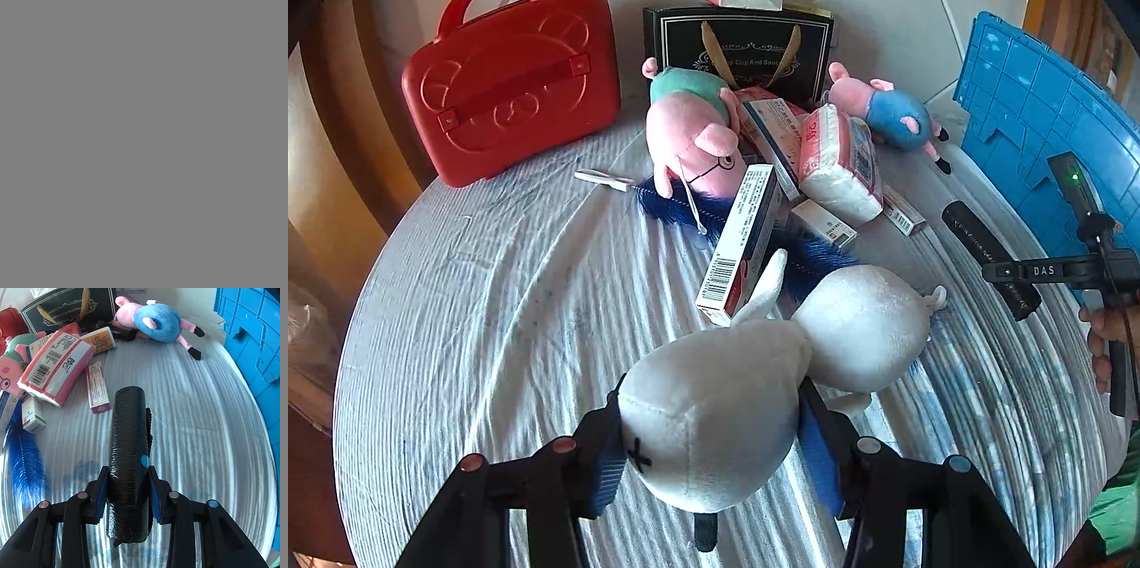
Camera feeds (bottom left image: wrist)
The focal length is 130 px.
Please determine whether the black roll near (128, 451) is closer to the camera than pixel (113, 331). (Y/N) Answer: Y
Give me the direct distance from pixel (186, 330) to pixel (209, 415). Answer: They're about 19.2 cm apart.
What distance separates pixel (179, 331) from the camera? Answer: I'd estimate 21.7 cm.
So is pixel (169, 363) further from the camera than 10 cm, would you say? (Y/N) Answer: Y
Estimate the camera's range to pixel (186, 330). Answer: The depth is 21.7 cm.
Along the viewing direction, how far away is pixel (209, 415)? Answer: Estimated at 18.9 cm.
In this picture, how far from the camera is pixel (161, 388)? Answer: Roughly 20.7 cm from the viewpoint.
